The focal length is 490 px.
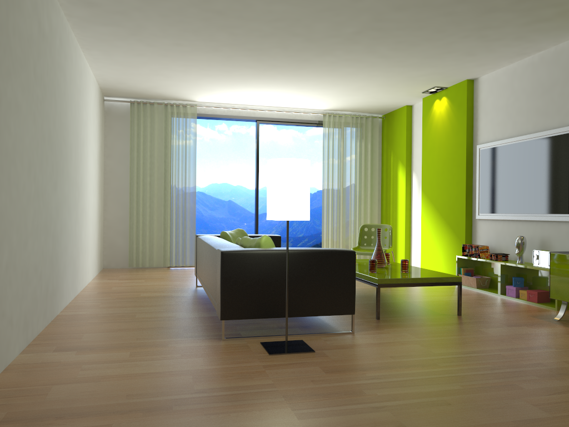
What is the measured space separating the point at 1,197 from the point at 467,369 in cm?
279

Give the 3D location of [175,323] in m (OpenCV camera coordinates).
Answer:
(-0.87, 0.88, 3.93)

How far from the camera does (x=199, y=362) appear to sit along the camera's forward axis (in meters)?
2.93

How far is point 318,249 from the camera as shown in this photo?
360 centimetres

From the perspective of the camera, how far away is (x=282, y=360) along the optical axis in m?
2.99

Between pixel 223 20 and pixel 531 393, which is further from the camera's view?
pixel 223 20

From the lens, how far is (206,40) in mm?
5014

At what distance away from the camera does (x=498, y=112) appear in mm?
5904

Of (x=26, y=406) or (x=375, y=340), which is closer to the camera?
(x=26, y=406)

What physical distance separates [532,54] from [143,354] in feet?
16.2

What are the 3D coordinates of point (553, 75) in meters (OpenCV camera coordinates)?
(2.77, -1.42, 5.08)

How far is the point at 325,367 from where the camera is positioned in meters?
2.86

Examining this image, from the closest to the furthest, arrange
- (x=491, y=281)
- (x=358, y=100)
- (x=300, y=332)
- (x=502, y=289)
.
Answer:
(x=300, y=332) < (x=502, y=289) < (x=491, y=281) < (x=358, y=100)

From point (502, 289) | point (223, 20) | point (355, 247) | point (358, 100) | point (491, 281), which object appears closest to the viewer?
point (223, 20)

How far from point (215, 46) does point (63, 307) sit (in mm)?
2990

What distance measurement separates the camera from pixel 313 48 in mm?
5220

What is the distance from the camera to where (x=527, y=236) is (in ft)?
17.8

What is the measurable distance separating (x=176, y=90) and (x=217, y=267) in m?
4.22

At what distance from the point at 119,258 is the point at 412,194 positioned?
472cm

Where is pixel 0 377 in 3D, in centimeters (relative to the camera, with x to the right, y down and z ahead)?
(-152, 88, 264)

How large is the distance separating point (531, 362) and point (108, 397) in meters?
2.43

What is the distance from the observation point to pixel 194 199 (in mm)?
7812
